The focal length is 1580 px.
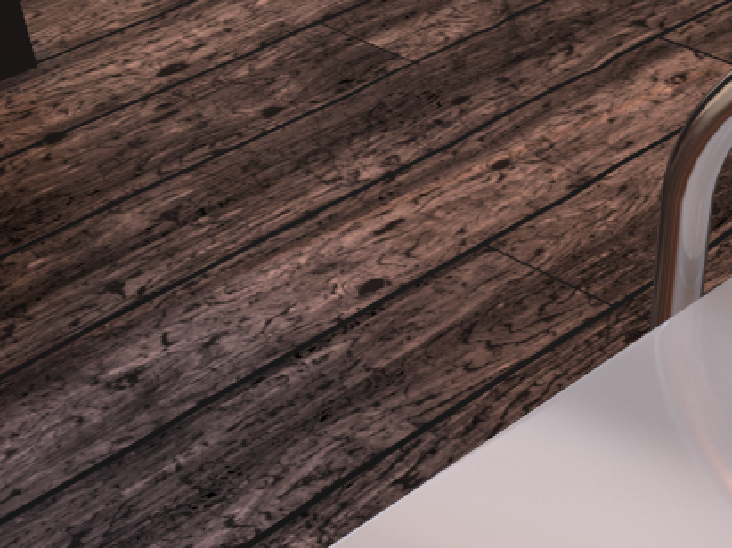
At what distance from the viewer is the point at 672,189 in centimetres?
68

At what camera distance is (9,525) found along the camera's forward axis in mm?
1609

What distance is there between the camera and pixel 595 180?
6.86 feet

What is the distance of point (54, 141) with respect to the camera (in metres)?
2.26

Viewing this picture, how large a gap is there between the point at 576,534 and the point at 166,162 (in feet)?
5.50

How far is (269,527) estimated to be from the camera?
1578 millimetres

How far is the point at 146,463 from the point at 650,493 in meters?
1.14

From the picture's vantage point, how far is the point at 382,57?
242cm

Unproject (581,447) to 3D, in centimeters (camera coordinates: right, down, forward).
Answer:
(8, 7, 61)

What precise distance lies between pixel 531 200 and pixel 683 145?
1.40 m

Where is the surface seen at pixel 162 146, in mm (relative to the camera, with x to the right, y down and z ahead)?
(-276, -172, 2234)

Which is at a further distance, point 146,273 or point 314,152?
point 314,152

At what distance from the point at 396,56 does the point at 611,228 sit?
57 cm

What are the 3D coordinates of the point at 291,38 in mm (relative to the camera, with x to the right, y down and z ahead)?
(-111, -358, 2495)

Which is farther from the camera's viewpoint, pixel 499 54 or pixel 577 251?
pixel 499 54

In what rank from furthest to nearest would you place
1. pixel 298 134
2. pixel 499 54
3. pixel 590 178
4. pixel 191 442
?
pixel 499 54, pixel 298 134, pixel 590 178, pixel 191 442

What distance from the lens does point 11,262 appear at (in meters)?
2.01

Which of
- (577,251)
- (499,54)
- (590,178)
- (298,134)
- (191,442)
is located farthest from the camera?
(499,54)

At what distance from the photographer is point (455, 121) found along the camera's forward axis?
7.36ft

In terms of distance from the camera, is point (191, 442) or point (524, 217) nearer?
point (191, 442)

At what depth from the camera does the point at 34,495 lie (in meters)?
1.64

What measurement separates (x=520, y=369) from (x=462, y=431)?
0.41ft

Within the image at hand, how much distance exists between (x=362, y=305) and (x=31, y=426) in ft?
1.34
